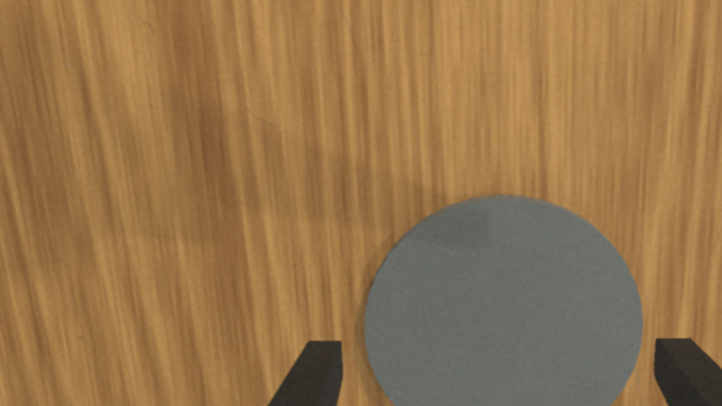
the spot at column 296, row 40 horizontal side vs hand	Left
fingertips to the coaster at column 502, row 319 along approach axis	5 cm
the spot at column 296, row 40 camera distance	17 cm
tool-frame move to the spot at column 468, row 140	1 cm left, 4 cm up, 5 cm forward
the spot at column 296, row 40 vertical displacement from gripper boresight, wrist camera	7 cm up
